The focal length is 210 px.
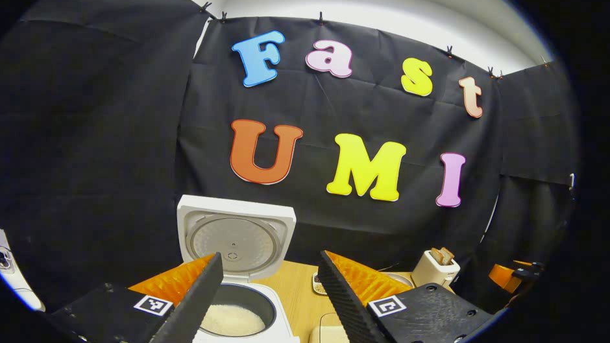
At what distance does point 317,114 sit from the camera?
87.3 cm

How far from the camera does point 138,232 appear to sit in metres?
0.627

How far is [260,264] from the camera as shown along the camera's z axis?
1.381ft

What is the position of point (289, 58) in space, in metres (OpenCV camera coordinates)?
(-0.059, -0.613, 0.848)

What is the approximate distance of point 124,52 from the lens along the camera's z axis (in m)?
0.415

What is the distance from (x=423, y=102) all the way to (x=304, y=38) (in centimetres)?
68.2

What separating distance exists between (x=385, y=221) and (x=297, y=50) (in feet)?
3.274

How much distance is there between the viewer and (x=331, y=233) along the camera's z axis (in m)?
0.878

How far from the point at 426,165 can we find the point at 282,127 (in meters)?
0.686

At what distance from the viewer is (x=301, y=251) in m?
0.877

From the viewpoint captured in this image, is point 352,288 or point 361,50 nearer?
point 352,288

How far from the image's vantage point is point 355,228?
0.875 m

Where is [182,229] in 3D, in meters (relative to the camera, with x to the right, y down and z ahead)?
(-0.227, 0.128, 0.324)

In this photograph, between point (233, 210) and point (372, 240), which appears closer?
point (233, 210)

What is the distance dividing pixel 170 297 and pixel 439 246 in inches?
46.37

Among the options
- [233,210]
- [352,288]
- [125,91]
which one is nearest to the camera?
[352,288]

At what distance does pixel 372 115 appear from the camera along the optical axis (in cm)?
85.5

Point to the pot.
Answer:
(232, 320)

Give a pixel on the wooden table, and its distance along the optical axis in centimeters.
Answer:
(293, 293), 56.5 centimeters
